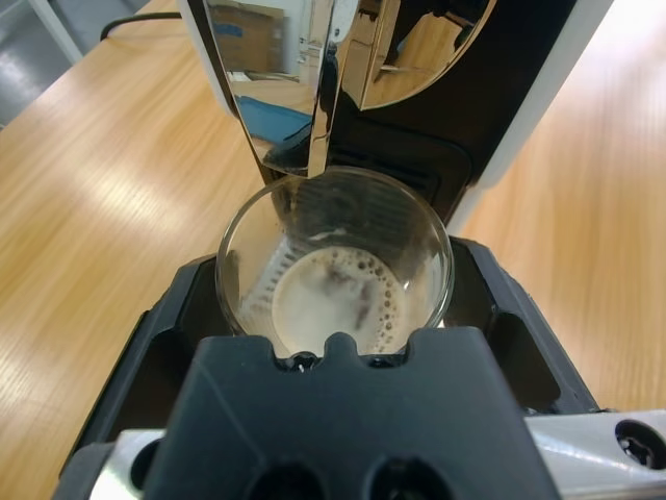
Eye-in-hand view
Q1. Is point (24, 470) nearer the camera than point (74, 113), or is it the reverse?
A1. Point (24, 470)

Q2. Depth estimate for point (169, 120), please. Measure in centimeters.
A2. Approximately 27.3 cm

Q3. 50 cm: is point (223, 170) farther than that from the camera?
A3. No

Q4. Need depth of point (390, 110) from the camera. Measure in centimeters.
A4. Approximately 8.5 cm

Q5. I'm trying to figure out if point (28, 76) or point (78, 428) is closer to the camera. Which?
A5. Point (78, 428)

